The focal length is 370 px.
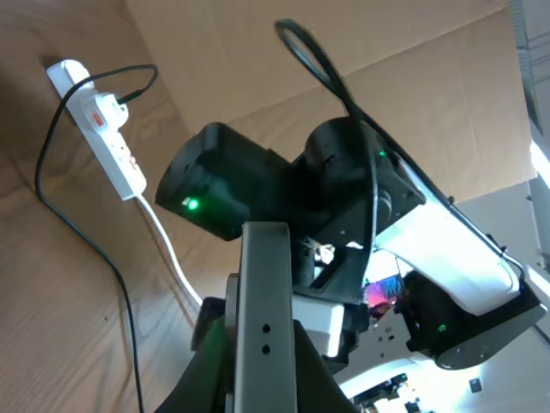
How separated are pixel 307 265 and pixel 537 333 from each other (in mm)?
4716

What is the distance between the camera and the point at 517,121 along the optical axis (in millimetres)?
873

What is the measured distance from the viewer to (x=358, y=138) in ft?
0.84

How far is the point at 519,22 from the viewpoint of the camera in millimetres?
2755

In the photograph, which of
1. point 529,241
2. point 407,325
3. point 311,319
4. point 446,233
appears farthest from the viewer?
point 529,241

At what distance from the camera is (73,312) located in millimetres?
395

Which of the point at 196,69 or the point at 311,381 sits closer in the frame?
the point at 311,381

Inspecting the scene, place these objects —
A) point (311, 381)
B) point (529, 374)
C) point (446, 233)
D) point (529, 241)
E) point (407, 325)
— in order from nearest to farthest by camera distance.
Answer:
point (311, 381), point (446, 233), point (407, 325), point (529, 241), point (529, 374)

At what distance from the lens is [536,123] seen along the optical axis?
9.631ft

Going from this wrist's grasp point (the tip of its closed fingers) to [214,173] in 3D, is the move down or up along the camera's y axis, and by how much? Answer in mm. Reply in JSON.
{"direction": "up", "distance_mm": 55}

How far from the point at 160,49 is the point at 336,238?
81.3cm

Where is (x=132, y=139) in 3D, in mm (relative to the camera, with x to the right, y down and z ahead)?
(-253, -119, 655)

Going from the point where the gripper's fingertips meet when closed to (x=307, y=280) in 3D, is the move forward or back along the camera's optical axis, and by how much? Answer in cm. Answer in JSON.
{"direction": "forward", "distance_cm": 15.4}

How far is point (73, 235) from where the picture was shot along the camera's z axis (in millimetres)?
435

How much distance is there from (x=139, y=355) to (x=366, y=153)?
398 millimetres

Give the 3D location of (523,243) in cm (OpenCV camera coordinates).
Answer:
(245.2, 36.8, 370.1)

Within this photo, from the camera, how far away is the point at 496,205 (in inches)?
142.04

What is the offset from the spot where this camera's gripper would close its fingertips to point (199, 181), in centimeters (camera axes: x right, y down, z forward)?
(-4.5, -4.9, 14.1)

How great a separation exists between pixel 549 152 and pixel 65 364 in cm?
337.9

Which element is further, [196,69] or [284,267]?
[196,69]

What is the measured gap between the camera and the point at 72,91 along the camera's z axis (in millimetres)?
490

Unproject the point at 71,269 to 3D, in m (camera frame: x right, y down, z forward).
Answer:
(-0.229, 0.070, 0.413)

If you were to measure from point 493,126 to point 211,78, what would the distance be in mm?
679

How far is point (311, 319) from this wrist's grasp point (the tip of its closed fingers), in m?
0.07

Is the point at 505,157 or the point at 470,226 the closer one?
the point at 470,226

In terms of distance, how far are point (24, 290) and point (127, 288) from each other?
16.1cm

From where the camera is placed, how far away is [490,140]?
2.930 feet
